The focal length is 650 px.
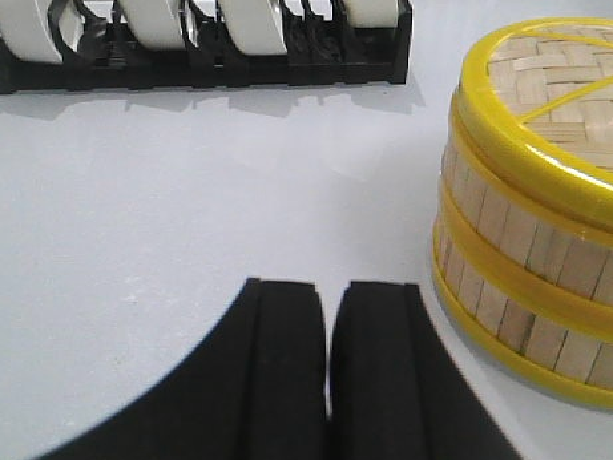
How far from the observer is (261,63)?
641mm

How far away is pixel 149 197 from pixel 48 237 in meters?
0.079

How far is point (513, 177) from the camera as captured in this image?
0.331 m

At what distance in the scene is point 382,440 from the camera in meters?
0.079

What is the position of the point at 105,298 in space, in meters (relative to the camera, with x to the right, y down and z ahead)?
(-0.132, 0.045, 0.443)

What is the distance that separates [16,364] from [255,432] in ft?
1.204

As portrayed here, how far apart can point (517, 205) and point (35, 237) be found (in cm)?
34.2

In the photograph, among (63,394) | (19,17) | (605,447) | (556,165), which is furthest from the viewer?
(19,17)

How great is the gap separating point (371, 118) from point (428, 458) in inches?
21.76

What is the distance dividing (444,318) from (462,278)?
0.038 m

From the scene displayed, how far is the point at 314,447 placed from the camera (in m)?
0.078

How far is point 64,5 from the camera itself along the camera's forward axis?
643 millimetres

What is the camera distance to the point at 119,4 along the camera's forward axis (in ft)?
2.036

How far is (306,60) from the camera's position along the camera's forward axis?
647mm

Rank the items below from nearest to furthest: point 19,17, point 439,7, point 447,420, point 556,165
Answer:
point 447,420 < point 556,165 < point 19,17 < point 439,7

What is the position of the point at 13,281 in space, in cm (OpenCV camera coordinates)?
(-19.7, 3.4, 45.4)

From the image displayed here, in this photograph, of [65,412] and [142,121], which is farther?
[142,121]

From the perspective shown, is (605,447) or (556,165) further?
(605,447)

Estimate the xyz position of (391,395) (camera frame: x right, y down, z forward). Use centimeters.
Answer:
(1.1, 2.2, 8.7)

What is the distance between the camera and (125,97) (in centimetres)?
63.5

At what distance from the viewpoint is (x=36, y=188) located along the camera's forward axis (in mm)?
529

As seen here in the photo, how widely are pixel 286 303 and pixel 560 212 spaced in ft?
0.805
